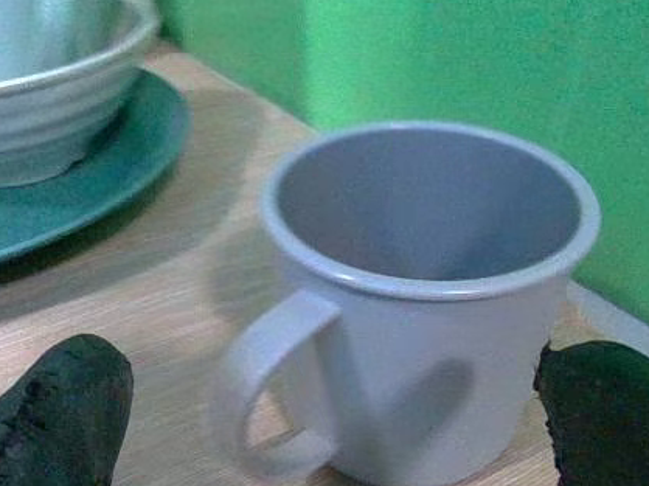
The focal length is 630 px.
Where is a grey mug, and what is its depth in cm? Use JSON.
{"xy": [424, 295], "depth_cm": 12.5}
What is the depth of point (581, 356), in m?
0.09
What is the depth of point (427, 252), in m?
0.20
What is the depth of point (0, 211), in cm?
27.8
